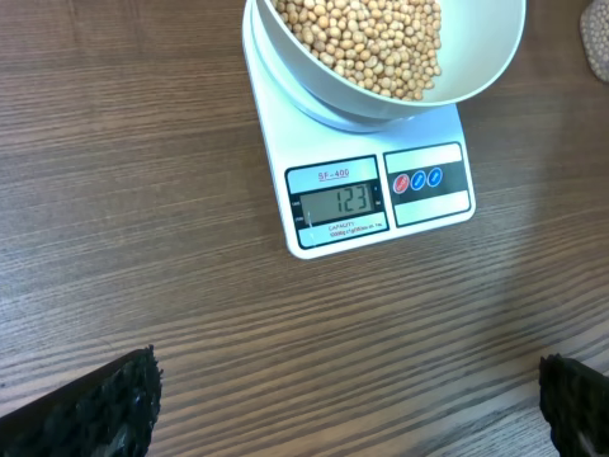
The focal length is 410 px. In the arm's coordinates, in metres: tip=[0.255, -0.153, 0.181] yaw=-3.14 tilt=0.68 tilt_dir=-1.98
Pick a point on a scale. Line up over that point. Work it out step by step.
Scale: pixel (372, 177)
Spot straight below the gripper: (270, 320)
Gap right in the picture: about 0.065 m
Gap up in the picture: about 0.101 m
Picture right, in the arm's axes = (cos(yaw), sin(yaw)) = (cos(-3.14), sin(-3.14)) = (-1.000, -0.002)
Picture up, in the arm's axes = (-sin(yaw), cos(yaw)) = (0.002, -1.000)
Move = gap right * picture right + gap up * picture up = 0.065 * (-1.000, -0.002) + 0.101 * (0.002, -1.000) = (-0.065, -0.101) m
Goal = tip + move = (0.255, -0.153) + (-0.065, -0.101) = (0.190, -0.254) m
Length of the move = sqrt((-0.065)^2 + (-0.101)^2) = 0.120 m
Lined up before the move (within 0.02 m)? 0.120 >= 0.02, so no
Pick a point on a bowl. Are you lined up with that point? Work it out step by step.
Bowl: pixel (481, 23)
Spot straight below the gripper: (270, 320)
Gap right in the picture: about 0.123 m
Gap up in the picture: about 0.200 m
Picture right, in the arm's axes = (cos(yaw), sin(yaw)) = (cos(-3.14), sin(-3.14)) = (-1.000, -0.002)
Picture up, in the arm's axes = (-sin(yaw), cos(yaw)) = (0.002, -1.000)
Move = gap right * picture right + gap up * picture up = 0.123 * (-1.000, -0.002) + 0.200 * (0.002, -1.000) = (-0.123, -0.200) m
Goal = tip + move = (0.255, -0.153) + (-0.123, -0.200) = (0.132, -0.353) m
Length of the move = sqrt((-0.123)^2 + (-0.200)^2) = 0.235 m
Lined up (within 0.02 m)? 0.235 >= 0.02, so no
